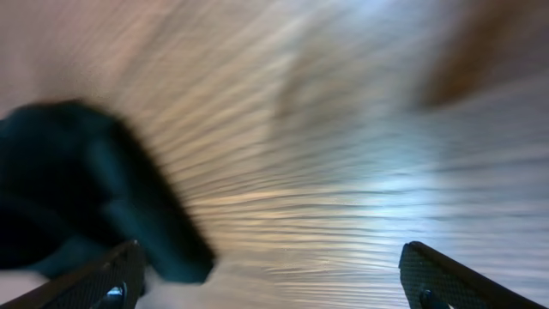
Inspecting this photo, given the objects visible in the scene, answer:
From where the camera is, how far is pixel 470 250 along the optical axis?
0.140m

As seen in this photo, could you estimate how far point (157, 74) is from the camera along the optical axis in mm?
174

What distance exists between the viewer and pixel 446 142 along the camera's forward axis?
0.119m

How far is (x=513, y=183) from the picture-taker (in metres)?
0.115

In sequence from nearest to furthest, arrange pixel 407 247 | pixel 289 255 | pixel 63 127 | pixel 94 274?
pixel 94 274, pixel 407 247, pixel 289 255, pixel 63 127

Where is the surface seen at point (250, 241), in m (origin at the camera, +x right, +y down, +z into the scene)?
(-0.018, 0.070, 0.222)

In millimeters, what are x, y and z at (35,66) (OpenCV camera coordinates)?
(-200, -73, 233)

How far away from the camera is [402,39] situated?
10.7 cm

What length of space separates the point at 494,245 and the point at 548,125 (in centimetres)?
6.3

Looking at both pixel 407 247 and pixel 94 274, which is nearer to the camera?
pixel 94 274

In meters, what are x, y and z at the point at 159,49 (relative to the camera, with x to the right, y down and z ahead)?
(-0.067, -0.062, 0.164)

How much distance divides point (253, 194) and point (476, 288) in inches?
5.61

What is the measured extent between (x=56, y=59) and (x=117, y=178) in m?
0.104

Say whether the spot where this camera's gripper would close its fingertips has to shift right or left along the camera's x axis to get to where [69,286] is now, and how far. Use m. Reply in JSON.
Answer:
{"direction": "left", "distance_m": 0.045}

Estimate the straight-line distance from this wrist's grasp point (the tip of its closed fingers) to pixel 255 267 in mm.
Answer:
157

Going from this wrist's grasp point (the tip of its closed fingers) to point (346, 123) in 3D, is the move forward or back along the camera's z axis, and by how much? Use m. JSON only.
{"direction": "forward", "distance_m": 0.040}

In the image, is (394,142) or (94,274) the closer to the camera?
(94,274)

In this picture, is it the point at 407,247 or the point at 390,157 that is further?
the point at 390,157

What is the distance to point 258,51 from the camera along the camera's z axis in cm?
13.6

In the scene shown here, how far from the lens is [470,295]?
63mm

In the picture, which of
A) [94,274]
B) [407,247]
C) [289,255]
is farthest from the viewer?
[289,255]

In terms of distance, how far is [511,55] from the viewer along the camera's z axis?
0.095m

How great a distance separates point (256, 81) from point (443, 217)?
11.7cm

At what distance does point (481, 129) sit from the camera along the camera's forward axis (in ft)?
0.362

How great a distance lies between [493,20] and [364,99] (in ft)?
0.165

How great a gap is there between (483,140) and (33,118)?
312 millimetres

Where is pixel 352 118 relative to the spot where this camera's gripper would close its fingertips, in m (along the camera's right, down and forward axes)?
(0.039, -0.051, 0.037)
